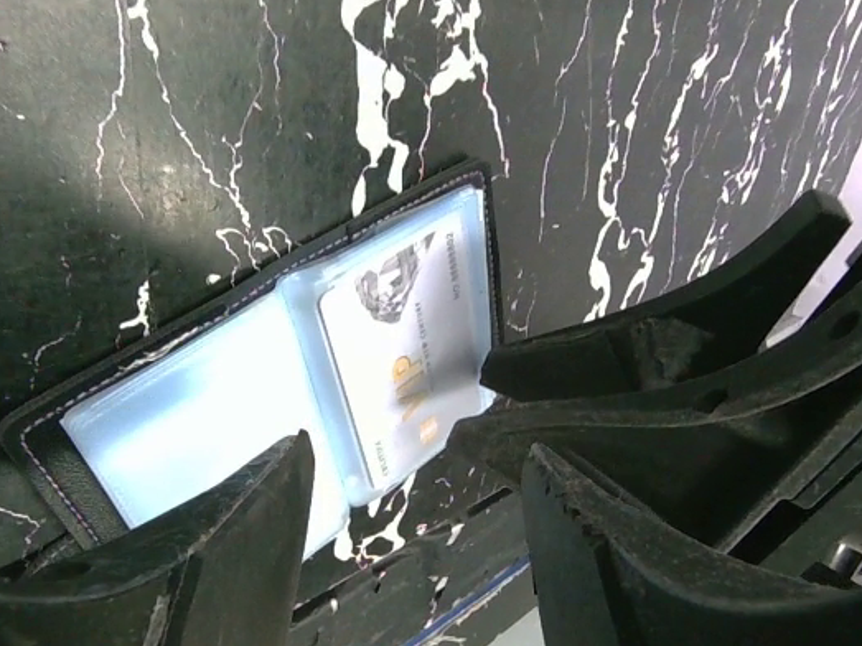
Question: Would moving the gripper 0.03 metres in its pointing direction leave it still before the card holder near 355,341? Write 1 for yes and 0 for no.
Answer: 1

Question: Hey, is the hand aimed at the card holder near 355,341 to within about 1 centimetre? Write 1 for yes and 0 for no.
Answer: 0

